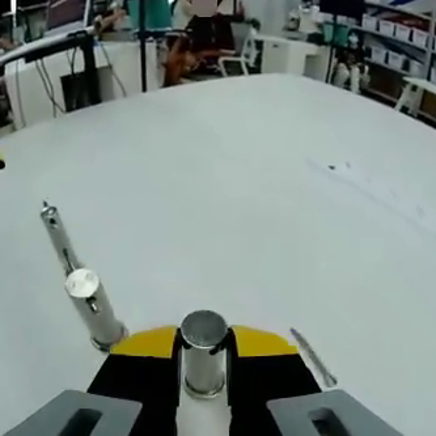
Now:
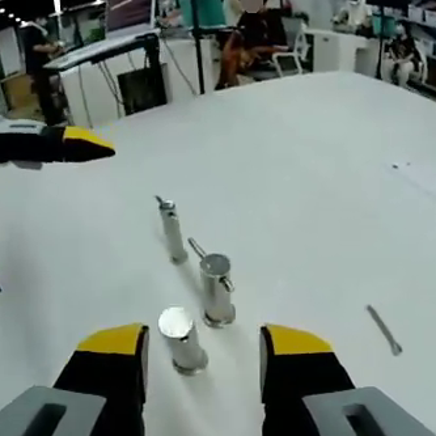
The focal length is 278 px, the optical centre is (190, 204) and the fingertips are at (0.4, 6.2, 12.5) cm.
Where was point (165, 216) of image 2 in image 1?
[47, 223]
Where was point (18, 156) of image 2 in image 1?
out of view
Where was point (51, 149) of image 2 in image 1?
out of view
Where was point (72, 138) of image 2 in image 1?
out of view
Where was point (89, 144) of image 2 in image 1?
out of view
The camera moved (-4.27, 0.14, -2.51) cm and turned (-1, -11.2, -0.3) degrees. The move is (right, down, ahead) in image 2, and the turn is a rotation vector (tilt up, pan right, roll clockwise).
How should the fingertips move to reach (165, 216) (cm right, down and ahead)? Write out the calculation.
Match in image 1: (47, 223)
Lens distortion: too large to triangulate
Estimated depth ≈ 22.1 cm
Right of the camera = (x - centre x) · depth / focal length = (165 - 190) · 22.1 / 278 = -2.0 cm
Down from the camera = (y - centre y) · depth / focal length = (216 - 204) · 22.1 / 278 = 1.0 cm
From the fingertips = (right, down, depth) - fingertips = (-2.0, 1.0, 22.1) - (0.4, 6.2, 12.5) = (-2.4, -5.2, 9.6) cm
Would the fingertips close on that exact spot? no
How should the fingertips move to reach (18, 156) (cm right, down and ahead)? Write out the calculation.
Match in image 1: out of view, so can't triangulate
Estimated depth ≈ 20.5 cm
Right of the camera ≈ -14.8 cm
Down from the camera ≈ -4.1 cm
From the fingertips = (right, down, depth) - fingertips = (-14.8, -4.1, 20.5) - (0.4, 6.2, 12.5) = (-15.2, -10.3, 8.0) cm
Would the fingertips close on that exact spot? no
